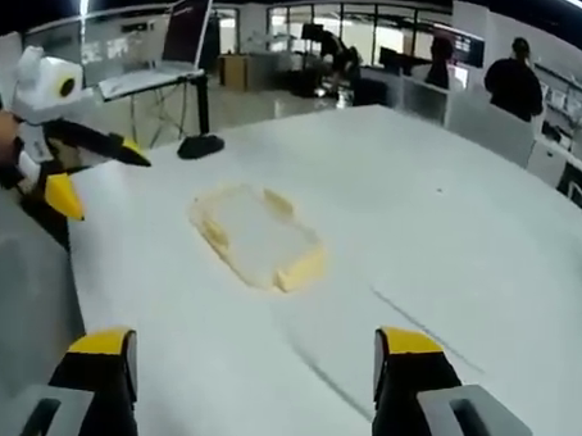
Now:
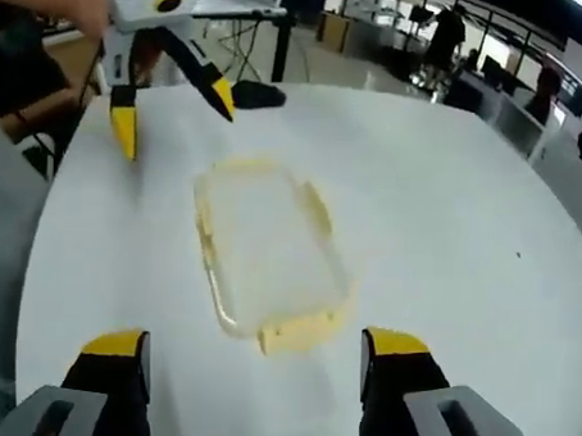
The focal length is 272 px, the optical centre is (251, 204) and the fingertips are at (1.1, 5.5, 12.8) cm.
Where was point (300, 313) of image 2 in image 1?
[295, 260]
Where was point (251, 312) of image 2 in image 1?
[262, 270]
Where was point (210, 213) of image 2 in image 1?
[215, 222]
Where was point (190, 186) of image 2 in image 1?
[185, 216]
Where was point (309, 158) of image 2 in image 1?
[260, 176]
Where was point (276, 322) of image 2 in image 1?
[283, 268]
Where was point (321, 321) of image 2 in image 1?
[310, 262]
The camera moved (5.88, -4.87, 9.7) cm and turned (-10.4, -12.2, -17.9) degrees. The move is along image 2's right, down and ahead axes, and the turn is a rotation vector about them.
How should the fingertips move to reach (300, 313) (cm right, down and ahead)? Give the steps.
In image 1: (295, 260)
Lens distortion: small
Corrected for the turn = (295, 260) rotated by (10.4, 12.2, 17.9) degrees = (342, 232)
Shift in y = 232 - 313 = -81 px
Pixels from centre = 232 - 204 = 28 px
Depth = (focal length * move down - pixels from centre * move ahead) / shift = (272 * (-4.87) - 28 * 9.7) / (-81) = (-1324.64 - 271.6) / (-81) = -1596.24 / (-81) = 19.7 cm
Right of the camera ~ 3.8 cm
Down from the camera ~ 8.4 cm
Offset = (right, down, depth) - fingertips = (3.8, 8.4, 19.7) - (1.1, 5.5, 12.8) = (2.7, 2.9, 6.9) cm
Would closing now pinch that exact spot? no
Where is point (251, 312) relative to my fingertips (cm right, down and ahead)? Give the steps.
In image 1: (262, 270)
Lens distortion: small
Corrected for the turn = (262, 270) rotated by (10.4, 12.2, 17.9) degrees = (306, 230)
Shift in y = 230 - 312 = -82 px
Pixels from centre = 230 - 204 = 26 px
Depth = (focal length * move down - pixels from centre * move ahead) / shift = (272 * (-4.87) - 26 * 9.7) / (-82) = (-1324.64 - 252.2) / (-82) = -1576.84 / (-82) = 19.2 cm
Right of the camera ~ 0.0 cm
Down from the camera ~ 8.0 cm
Offset = (right, down, depth) - fingertips = (0.0, 8.0, 19.2) - (1.1, 5.5, 12.8) = (-1.1, 2.5, 6.4) cm
Would closing now pinch that exact spot? no
